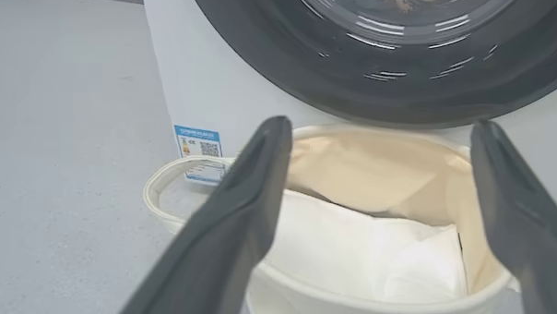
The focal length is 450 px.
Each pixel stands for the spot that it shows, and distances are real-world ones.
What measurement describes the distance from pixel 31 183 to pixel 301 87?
0.528 meters

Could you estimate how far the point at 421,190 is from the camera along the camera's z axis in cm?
59.6

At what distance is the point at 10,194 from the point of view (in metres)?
0.831

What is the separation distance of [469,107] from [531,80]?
0.075 meters

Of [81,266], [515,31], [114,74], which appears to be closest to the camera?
[515,31]

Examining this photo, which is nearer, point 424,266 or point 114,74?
point 424,266

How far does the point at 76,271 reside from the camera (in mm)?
712

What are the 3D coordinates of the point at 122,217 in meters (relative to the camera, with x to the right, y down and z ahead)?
(-0.226, 0.086, 0.776)

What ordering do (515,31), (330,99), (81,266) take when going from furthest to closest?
1. (81,266)
2. (330,99)
3. (515,31)

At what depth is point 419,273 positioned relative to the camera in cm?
56.2

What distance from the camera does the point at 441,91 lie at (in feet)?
1.584

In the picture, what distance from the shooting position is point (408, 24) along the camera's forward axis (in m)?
0.496

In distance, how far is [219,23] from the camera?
0.508m

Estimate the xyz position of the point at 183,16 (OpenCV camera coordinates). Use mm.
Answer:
(-110, -166, 557)

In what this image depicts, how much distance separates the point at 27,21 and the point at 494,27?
4.044 ft

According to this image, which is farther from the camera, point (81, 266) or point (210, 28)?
point (81, 266)

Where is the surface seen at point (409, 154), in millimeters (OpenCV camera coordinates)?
(167, 0, 571)

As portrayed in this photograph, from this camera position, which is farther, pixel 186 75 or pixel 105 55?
pixel 105 55

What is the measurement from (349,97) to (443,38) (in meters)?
0.130

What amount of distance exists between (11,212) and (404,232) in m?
0.590

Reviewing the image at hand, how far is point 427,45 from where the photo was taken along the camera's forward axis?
19.19 inches

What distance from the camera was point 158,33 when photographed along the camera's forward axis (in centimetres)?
58.3

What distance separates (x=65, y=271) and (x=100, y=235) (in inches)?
2.47
